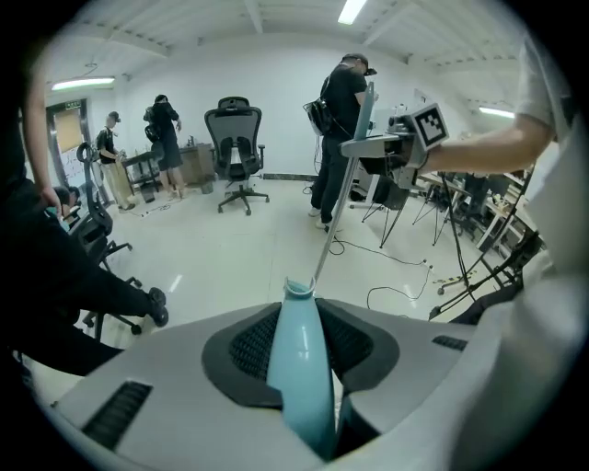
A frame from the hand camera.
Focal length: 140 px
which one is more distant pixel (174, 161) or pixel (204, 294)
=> pixel (174, 161)
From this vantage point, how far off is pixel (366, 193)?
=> approx. 226.5 cm
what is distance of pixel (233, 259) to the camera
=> approx. 100.9 cm
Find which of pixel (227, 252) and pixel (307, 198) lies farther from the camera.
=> pixel (307, 198)
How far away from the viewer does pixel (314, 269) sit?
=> approx. 100.1 cm
